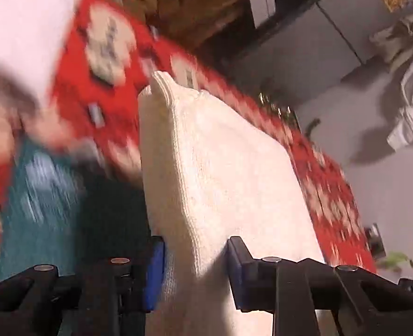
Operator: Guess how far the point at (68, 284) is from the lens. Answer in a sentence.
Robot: Relative to the camera, the point at (68, 284) sits at a depth of 3.5 inches.
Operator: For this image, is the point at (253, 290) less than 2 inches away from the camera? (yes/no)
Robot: No
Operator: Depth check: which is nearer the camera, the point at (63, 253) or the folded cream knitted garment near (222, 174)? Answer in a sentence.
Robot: Of the point at (63, 253) and the folded cream knitted garment near (222, 174), the lower depth value goes to the folded cream knitted garment near (222, 174).
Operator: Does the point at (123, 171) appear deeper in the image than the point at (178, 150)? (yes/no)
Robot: Yes
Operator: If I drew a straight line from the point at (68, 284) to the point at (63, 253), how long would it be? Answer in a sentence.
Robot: The distance from the point at (68, 284) to the point at (63, 253) is 5.5 inches.
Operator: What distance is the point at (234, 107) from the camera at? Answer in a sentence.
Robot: The range from the camera to the point at (234, 107) is 20.5 inches.
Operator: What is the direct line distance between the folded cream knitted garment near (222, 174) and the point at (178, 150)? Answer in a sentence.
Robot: Going straight from the folded cream knitted garment near (222, 174) to the point at (178, 150) covers 1.1 inches.
